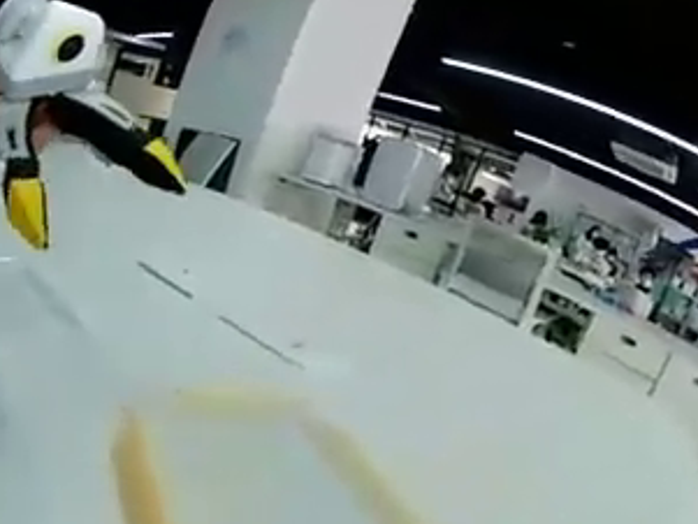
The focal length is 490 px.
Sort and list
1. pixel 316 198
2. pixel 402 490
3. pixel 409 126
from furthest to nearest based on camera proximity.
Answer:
pixel 409 126
pixel 316 198
pixel 402 490

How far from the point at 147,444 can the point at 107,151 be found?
0.216 meters

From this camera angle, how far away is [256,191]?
10.668 feet

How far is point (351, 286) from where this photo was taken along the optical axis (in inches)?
31.72

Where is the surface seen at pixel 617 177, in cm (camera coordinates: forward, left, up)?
(519.5, -312.6, 118.0)

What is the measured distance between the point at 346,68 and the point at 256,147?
3.180 ft

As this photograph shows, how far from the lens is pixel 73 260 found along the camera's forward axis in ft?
1.781

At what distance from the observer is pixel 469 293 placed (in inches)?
90.52

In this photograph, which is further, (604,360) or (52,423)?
(604,360)

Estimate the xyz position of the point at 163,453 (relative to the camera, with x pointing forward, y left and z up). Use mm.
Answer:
(268, 116, -111)

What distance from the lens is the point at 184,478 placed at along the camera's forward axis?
0.252 metres

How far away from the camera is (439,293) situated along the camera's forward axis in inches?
39.87

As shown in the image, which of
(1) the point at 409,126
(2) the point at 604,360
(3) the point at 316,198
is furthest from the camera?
(1) the point at 409,126

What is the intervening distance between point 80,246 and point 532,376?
664 millimetres

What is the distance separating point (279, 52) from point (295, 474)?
324.9 centimetres

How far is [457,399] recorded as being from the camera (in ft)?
1.610

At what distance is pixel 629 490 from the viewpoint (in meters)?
0.399

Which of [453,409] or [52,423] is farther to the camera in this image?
[453,409]

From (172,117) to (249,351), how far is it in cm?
366.1

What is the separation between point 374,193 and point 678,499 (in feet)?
8.123

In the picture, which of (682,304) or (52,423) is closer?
(52,423)

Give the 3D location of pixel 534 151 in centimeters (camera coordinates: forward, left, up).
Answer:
(562.0, -219.8, 144.0)

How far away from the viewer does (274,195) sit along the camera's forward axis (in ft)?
11.170
